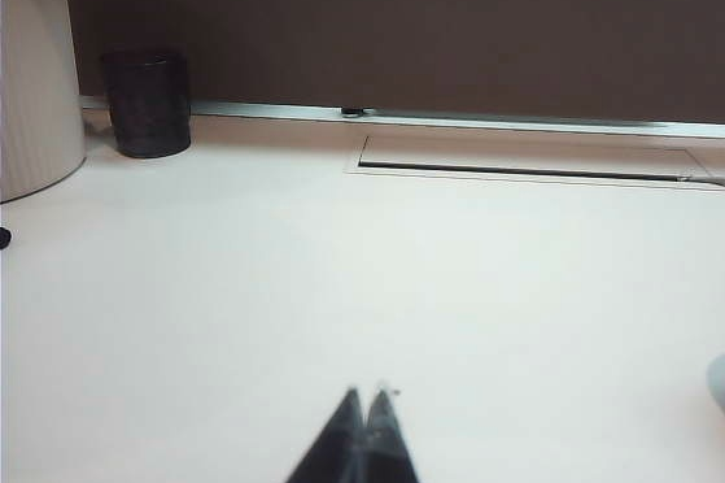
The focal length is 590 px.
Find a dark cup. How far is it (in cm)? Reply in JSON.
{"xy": [147, 103], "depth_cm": 59.0}
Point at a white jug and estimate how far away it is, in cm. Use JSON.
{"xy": [38, 37], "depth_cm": 49.4}
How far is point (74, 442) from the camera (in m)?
0.292
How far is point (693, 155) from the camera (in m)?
0.679
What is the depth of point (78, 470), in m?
0.277
